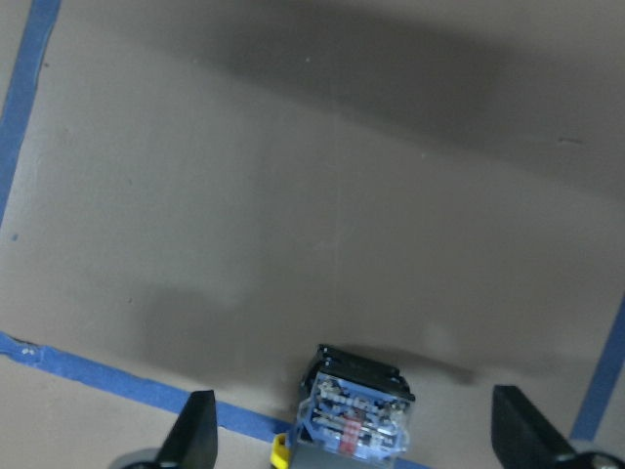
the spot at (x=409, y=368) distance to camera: 18 centimetres
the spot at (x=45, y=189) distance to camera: 17 centimetres
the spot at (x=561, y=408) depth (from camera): 18 centimetres
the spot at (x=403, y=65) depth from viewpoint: 17 centimetres
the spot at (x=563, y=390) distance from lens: 18 centimetres
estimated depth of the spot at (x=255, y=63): 17 centimetres
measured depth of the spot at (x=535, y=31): 17 centimetres
